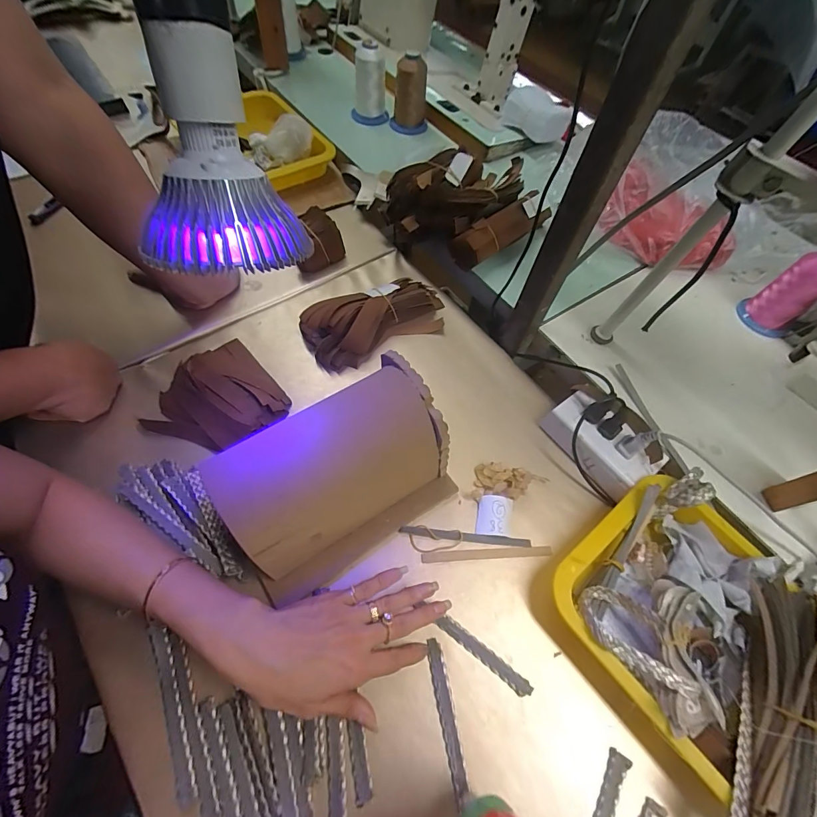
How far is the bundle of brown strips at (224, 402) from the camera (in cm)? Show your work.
Edges: (144, 430), (262, 367)
True span ≈ 15.1 cm
Span in pixels = √((262 − 144)² + (430 − 367)²) = 134 px
Focal length ≈ 400 px
Distance = focal length × true span ÷ span in pixels = 400 × 15.1 ÷ 134 = 45.1 cm
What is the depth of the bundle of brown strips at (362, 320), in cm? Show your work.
Edges: (304, 343), (444, 305)
True span ≈ 18.7 cm
Span in pixels = √((444 − 304)² + (343 − 305)²) = 145 px
Distance = focal length × true span ÷ span in pixels = 400 × 18.7 ÷ 145 = 51.6 cm
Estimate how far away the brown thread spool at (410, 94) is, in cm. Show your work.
Edges: (409, 53), (408, 134)
True span ≈ 13.9 cm
Span in pixels = √((409 − 408)² + (134 − 53)²) = 81 px
Distance = focal length × true span ÷ span in pixels = 400 × 13.9 ÷ 81 = 68.6 cm
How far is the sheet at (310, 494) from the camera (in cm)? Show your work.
Edges: (233, 539), (442, 416)
True span ≈ 22.6 cm
Span in pixels = √((442 − 233)² + (539 − 416)²) = 243 px
Distance = focal length × true span ÷ span in pixels = 400 × 22.6 ÷ 243 = 37.2 cm
